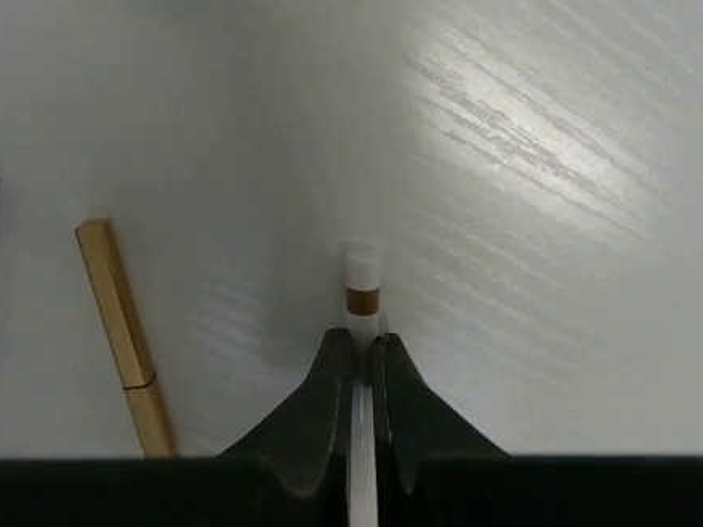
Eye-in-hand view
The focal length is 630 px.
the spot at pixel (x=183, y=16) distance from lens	12.5 centimeters
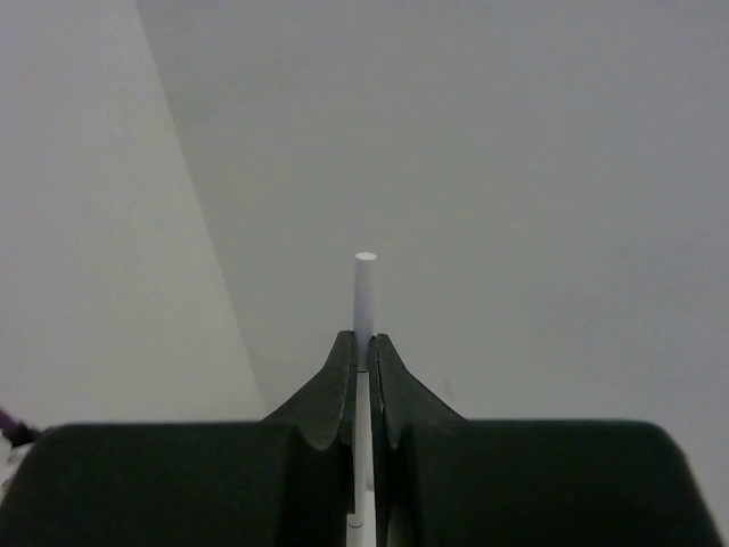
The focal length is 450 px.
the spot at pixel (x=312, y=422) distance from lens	7.8 centimeters
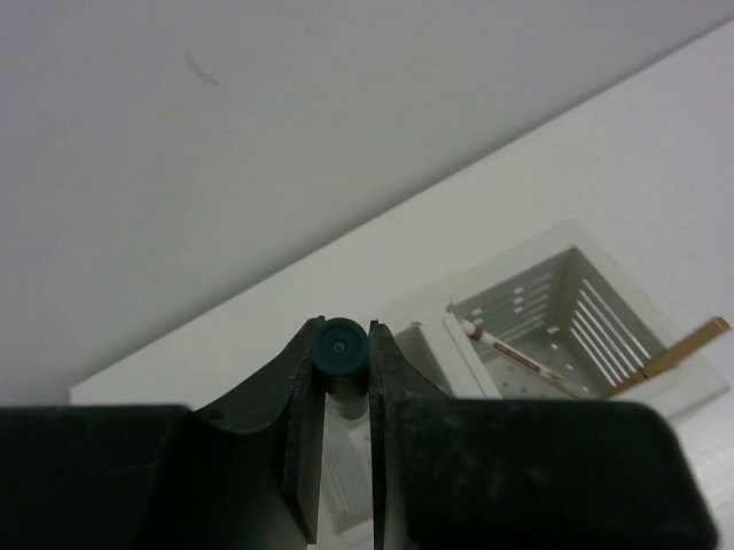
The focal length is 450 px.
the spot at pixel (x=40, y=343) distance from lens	40.0 centimeters
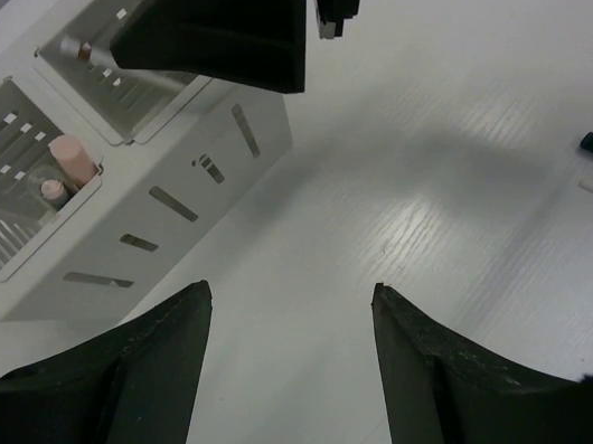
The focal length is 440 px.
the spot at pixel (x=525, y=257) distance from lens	31.3 centimeters
